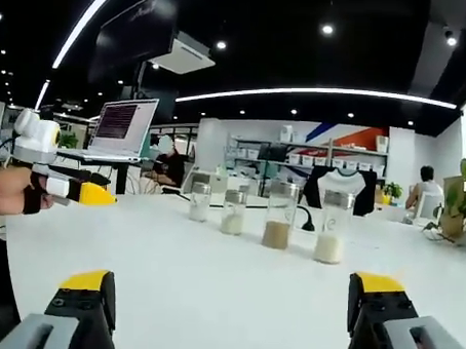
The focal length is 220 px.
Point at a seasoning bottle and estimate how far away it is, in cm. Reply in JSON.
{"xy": [282, 199], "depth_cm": 37.3}
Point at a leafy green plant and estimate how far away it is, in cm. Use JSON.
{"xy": [392, 189], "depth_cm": 244.5}
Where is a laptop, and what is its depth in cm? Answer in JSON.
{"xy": [123, 124], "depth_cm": 78.3}
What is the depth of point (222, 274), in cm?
25.2
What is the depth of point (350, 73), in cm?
314.6
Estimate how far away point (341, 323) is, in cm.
15.5
